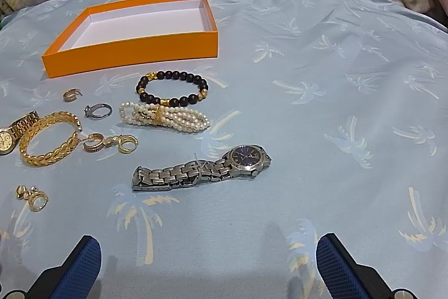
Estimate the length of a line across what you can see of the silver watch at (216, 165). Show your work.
Actual size ≈ 9.0 cm
Edges: (132, 179), (270, 157)
Size in the image = √((270 − 132)² + (179 − 157)²) = 140 px
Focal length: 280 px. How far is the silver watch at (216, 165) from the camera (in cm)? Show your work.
Depth = focal length × actual size / size in the image = 280 × 9.0 / 140 = 18.0 cm
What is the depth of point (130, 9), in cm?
41.9
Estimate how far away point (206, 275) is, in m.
0.135
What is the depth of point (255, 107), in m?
0.233
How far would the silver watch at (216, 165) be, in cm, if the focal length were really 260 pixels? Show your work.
Depth = focal length × actual size / size in the image = 260 × 9.0 / 140 = 16.7 cm
